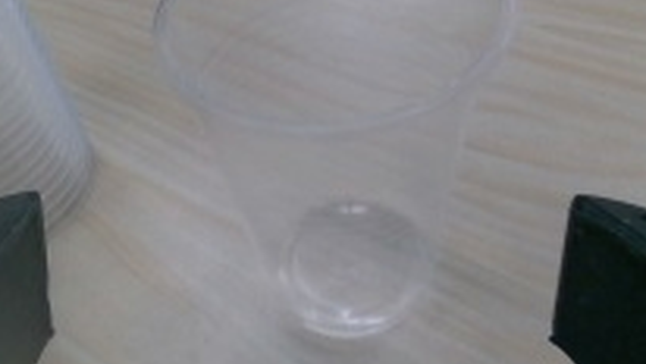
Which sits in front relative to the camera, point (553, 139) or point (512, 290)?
Point (512, 290) is closest.
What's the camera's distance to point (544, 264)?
Point (544, 264) sits about 7.9 inches away.
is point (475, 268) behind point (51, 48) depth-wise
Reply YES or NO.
NO
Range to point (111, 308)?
It's 7.9 inches away.
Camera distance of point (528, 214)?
I'd estimate 8.4 inches.
